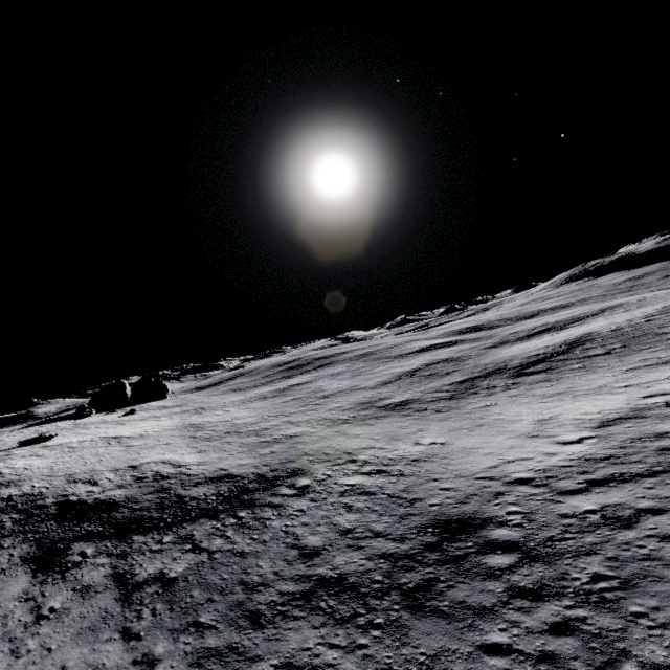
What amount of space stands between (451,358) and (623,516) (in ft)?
139

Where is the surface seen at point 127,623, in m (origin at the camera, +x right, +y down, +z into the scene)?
(-8.36, 11.60, 13.48)

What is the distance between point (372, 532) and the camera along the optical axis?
15.3 meters

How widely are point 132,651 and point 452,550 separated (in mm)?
12314

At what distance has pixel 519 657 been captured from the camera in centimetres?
854

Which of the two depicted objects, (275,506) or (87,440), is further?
(87,440)

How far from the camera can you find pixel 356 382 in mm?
54125

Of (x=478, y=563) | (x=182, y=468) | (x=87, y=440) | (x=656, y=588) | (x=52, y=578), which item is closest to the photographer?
(x=656, y=588)

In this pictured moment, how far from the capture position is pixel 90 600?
15164 millimetres

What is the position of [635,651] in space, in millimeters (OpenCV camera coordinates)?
(7114, 7485, 7918)

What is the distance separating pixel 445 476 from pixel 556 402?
41.1ft

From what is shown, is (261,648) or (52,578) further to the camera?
(52,578)

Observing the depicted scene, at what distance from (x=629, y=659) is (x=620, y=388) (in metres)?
21.3

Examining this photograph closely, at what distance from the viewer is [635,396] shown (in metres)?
21.9

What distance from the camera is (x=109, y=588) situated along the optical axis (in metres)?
15.7

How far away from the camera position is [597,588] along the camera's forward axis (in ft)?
31.8

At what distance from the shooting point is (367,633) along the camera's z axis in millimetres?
10508

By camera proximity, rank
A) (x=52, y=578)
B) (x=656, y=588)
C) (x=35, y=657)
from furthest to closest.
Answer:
(x=52, y=578) → (x=35, y=657) → (x=656, y=588)

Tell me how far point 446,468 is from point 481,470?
196cm

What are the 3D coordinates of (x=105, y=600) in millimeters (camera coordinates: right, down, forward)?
(-10289, 11883, 15000)

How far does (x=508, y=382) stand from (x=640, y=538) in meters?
23.5

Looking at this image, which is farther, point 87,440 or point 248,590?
point 87,440

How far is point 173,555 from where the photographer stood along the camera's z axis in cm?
1723
